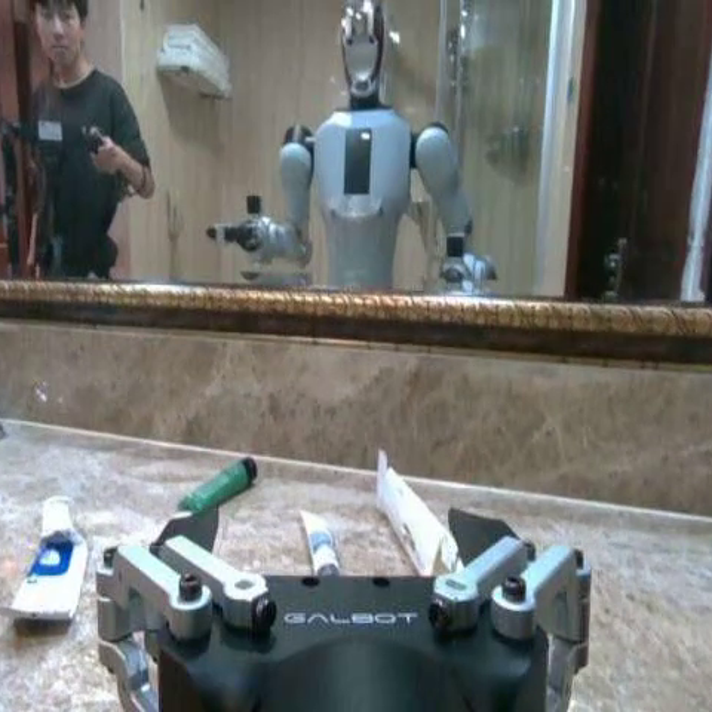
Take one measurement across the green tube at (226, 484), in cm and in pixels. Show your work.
True size ~ 9.5 cm
Edges: (187, 511), (255, 466)
Size in the image = sqrt((255 - 187)**2 + (511 - 466)**2) = 82 px
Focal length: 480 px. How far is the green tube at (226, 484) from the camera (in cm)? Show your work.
Depth = focal length * true size / size in the image = 480 * 9.5 / 82 = 55.6 cm
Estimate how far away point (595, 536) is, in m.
0.492
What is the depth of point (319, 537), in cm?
46.2
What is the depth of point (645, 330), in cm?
51.5
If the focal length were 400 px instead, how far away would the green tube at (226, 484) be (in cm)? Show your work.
Depth = focal length * true size / size in the image = 400 * 9.5 / 82 = 46.3 cm
